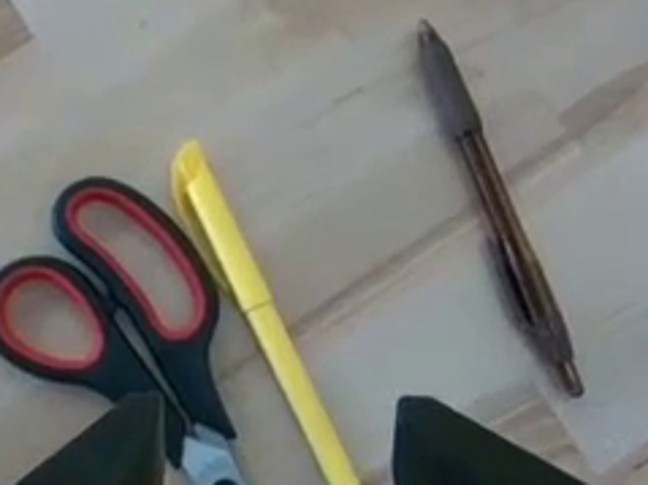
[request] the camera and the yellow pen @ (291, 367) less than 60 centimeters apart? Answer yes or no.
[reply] Yes.
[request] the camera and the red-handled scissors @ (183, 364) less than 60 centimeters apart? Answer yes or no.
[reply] Yes.
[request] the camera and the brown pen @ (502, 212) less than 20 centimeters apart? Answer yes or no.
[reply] No.
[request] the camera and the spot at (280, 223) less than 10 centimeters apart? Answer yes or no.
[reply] No.
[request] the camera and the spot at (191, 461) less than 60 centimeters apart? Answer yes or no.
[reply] Yes.
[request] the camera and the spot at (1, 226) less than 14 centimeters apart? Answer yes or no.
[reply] No.
